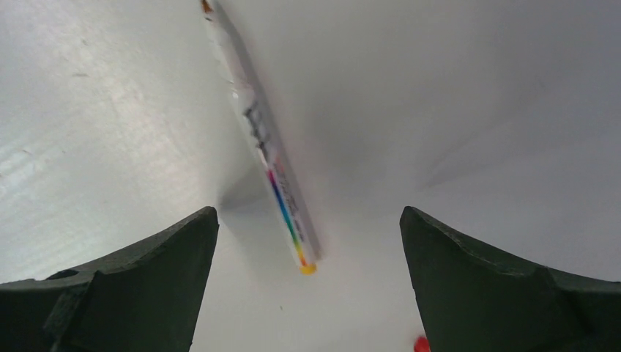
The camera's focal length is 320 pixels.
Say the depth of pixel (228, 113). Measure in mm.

Approx. 138 millimeters

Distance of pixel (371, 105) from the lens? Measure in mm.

Approx. 143 millimeters

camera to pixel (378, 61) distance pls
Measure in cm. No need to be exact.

Approx. 14 centimeters

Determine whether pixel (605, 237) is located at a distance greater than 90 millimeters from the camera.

Yep

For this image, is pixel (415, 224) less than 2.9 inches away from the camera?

Nope

